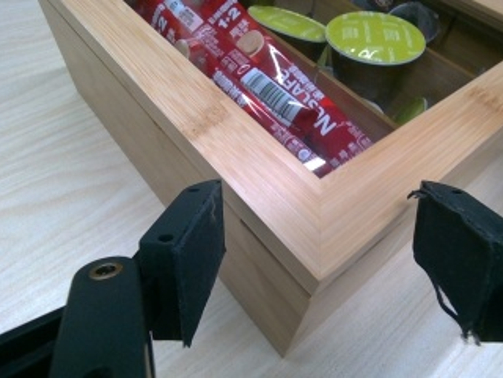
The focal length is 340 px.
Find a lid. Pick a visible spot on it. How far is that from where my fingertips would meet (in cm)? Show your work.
Where the fingertips would meet: at (321, 211), depth ≈ 11.4 cm
Lid: at (371, 37), depth ≈ 17.8 cm
Forward = object depth - fingertip depth = 17.8 - 11.4 = 6.4 cm
Right of the fingertips ≈ 3.2 cm
Down from the fingertips ≈ -8.7 cm
Distance = sqrt(forward^2 + right^2 + down^2) = sqrt(6.4^2 + 3.2^2 + (-8.7)^2) = 11.3 cm
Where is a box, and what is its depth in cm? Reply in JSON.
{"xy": [316, 230], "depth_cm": 9.5}
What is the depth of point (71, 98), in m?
0.239
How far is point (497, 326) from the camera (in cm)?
6.8
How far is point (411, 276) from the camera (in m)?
0.185
